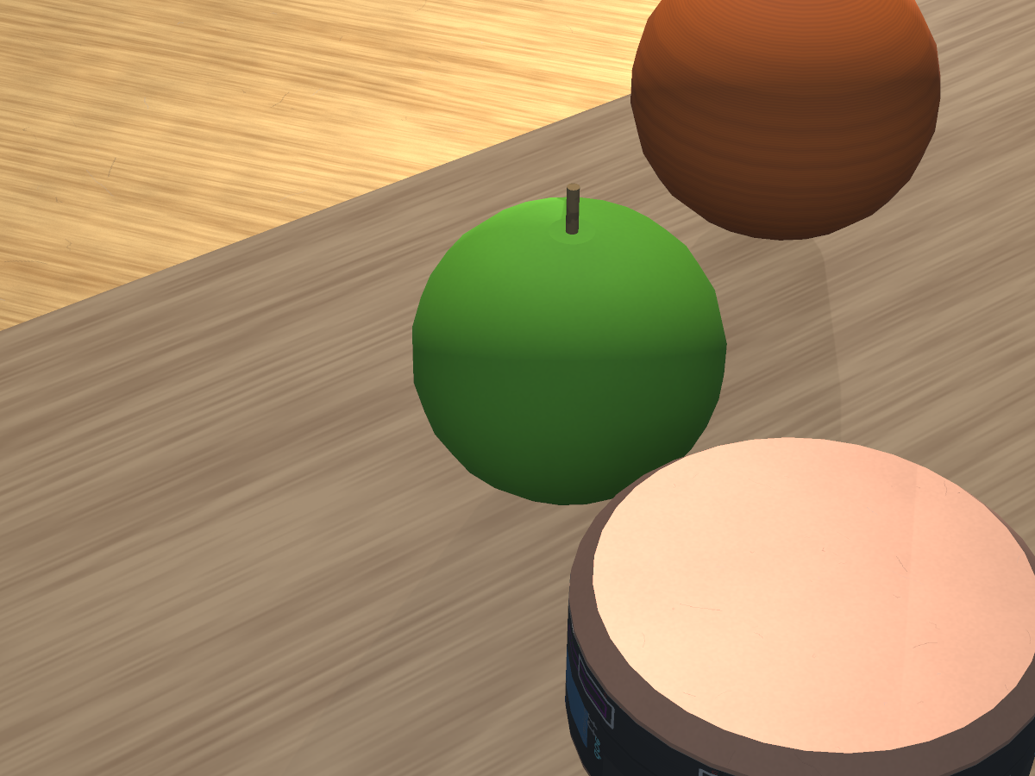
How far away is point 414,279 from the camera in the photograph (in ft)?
1.532

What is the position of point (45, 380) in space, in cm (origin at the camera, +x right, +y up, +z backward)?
(-10.5, 0.2, -43.6)

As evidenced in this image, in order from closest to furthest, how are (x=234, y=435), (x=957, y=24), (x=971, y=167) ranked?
(x=234, y=435) → (x=971, y=167) → (x=957, y=24)

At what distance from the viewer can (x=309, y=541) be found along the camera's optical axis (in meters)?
0.396

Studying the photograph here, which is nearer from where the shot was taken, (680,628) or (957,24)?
(680,628)

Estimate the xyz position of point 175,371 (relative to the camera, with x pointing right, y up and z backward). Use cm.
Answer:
(-7.7, 0.4, -43.9)

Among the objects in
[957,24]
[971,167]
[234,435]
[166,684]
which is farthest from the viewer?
[957,24]

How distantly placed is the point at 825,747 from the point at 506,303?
0.108 m

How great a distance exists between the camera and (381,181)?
112.5cm

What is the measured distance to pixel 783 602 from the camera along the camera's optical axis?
33.4 cm

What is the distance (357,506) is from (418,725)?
6.1 centimetres

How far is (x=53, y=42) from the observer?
1.249 meters

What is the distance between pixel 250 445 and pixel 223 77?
0.833 m

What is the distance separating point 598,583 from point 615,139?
206mm

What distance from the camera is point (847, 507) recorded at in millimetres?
353

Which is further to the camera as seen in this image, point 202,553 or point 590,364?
point 202,553

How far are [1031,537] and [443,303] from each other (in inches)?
5.09

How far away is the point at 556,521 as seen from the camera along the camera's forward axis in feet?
1.317

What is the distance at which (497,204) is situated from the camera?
492 millimetres

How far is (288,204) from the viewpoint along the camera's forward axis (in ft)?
3.628

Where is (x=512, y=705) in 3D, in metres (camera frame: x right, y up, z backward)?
(-0.001, -0.059, -0.362)

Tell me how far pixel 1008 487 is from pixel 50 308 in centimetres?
71.1

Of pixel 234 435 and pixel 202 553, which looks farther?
pixel 234 435
